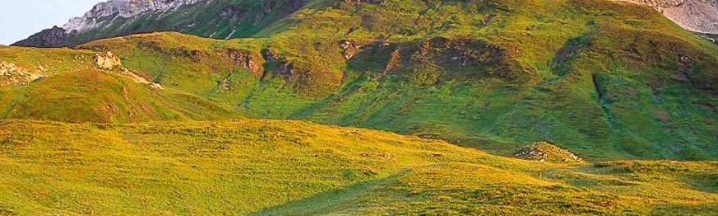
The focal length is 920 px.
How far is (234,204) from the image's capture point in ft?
256

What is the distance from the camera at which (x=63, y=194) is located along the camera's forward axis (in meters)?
70.1

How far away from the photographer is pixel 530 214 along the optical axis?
66.3 meters

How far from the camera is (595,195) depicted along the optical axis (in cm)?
7325

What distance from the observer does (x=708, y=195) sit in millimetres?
77128

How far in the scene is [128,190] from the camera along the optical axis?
76965 millimetres

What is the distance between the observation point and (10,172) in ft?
246

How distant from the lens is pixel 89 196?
71.2 metres
